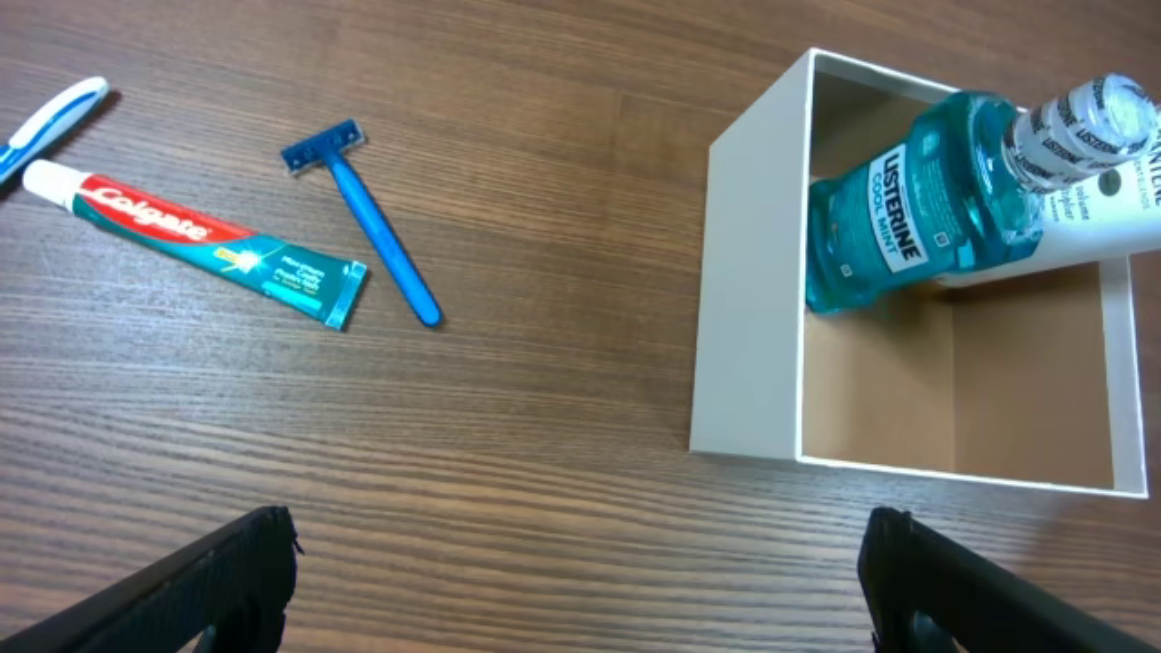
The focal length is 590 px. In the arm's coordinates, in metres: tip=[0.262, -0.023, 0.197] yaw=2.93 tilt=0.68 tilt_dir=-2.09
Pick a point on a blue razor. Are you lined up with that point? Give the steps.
Blue razor: at (320, 151)
Going straight down, the gripper lands at: (480, 469)
Offset right in the image ~ -0.087 m
Offset up in the image ~ 0.156 m
Image right, in the arm's axes = (cos(yaw), sin(yaw)) = (cos(2.93), sin(2.93)) = (-0.978, 0.210)
Image up, in the arm's axes = (-sin(yaw), cos(yaw)) = (-0.210, -0.978)
Move = offset right * image right + offset up * image up = -0.087 * (-0.978, 0.210) + 0.156 * (-0.210, -0.978) = (0.052, -0.171) m
New position = tip + move = (0.262, -0.023) + (0.052, -0.171) = (0.314, -0.194) m
Distance to move = sqrt(0.052**2 + (-0.171)**2) = 0.179 m
Lined up (within 0.02 m)? 0.179 >= 0.02, so no
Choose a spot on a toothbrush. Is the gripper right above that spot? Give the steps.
Toothbrush: at (66, 109)
Going straight down, the gripper lands at: (480, 469)
Offset right in the image ~ -0.198 m
Offset up in the image ~ 0.164 m
Image right, in the arm's axes = (cos(yaw), sin(yaw)) = (cos(2.93), sin(2.93)) = (-0.978, 0.210)
Image up, in the arm's axes = (-sin(yaw), cos(yaw)) = (-0.210, -0.978)
Move = offset right * image right + offset up * image up = -0.198 * (-0.978, 0.210) + 0.164 * (-0.210, -0.978) = (0.159, -0.202) m
New position = tip + move = (0.262, -0.023) + (0.159, -0.202) = (0.421, -0.225) m
Distance to move = sqrt(0.159**2 + (-0.202)**2) = 0.257 m
Lined up (within 0.02 m)? 0.257 >= 0.02, so no
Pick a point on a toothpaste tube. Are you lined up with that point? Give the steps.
Toothpaste tube: at (296, 274)
Going straight down, the gripper lands at: (480, 469)
Offset right in the image ~ -0.091 m
Offset up in the image ~ 0.092 m
Image right, in the arm's axes = (cos(yaw), sin(yaw)) = (cos(2.93), sin(2.93)) = (-0.978, 0.210)
Image up, in the arm's axes = (-sin(yaw), cos(yaw)) = (-0.210, -0.978)
Move = offset right * image right + offset up * image up = -0.091 * (-0.978, 0.210) + 0.092 * (-0.210, -0.978) = (0.070, -0.109) m
New position = tip + move = (0.262, -0.023) + (0.070, -0.109) = (0.332, -0.132) m
Distance to move = sqrt(0.070**2 + (-0.109)**2) = 0.130 m
Lined up (within 0.02 m)? 0.130 >= 0.02, so no
